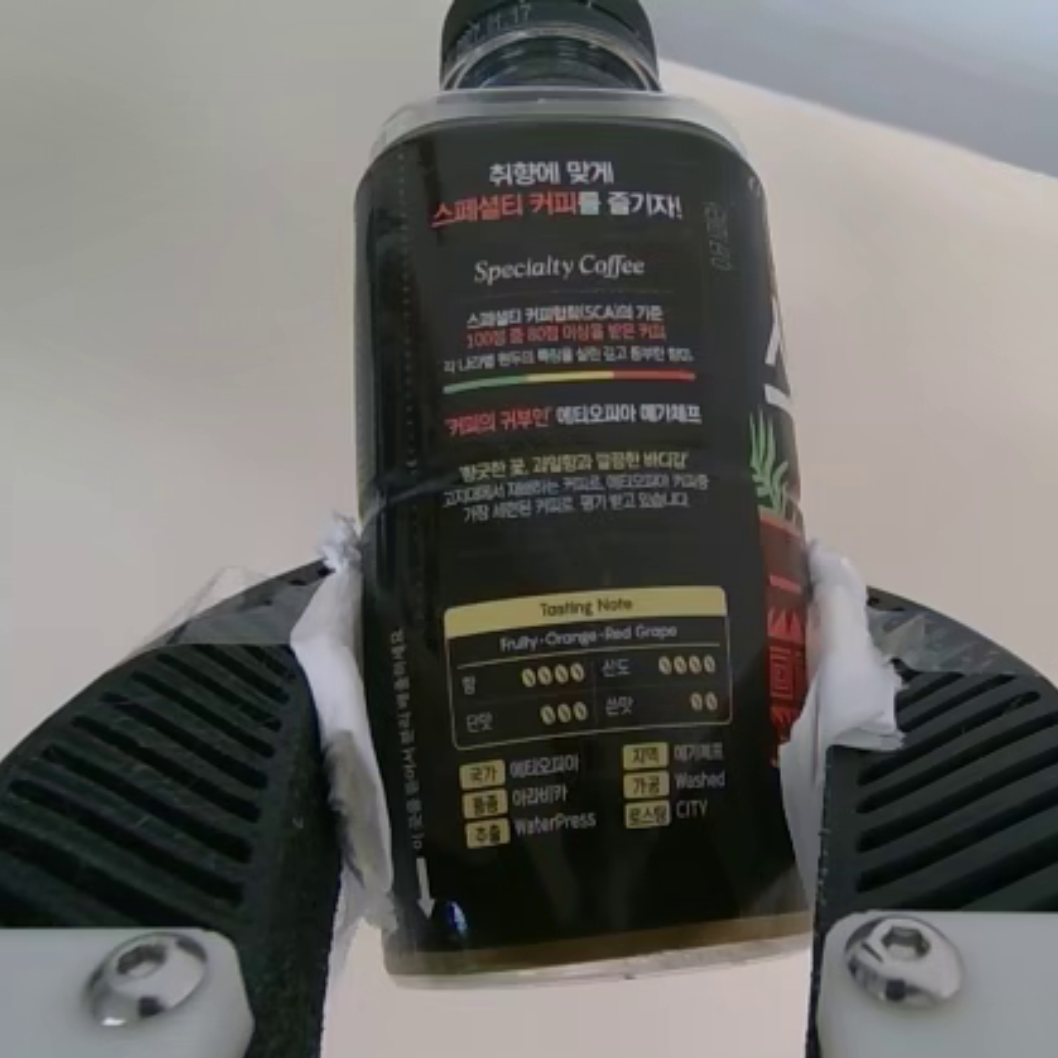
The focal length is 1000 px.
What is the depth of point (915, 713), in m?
0.093
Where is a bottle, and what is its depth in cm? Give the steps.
Position in the image: (589, 582)
Endpoints: (362, 491), (799, 480)
Apparent span = sqrt((799 - 362)**2 + (491 - 480)**2) = 437 px
Physical span ~ 5.0 cm
Distance = focal length * physical span / apparent span = 1000 * 5.0 / 437 = 11.4 cm
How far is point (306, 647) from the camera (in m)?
0.100
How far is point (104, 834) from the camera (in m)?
0.080
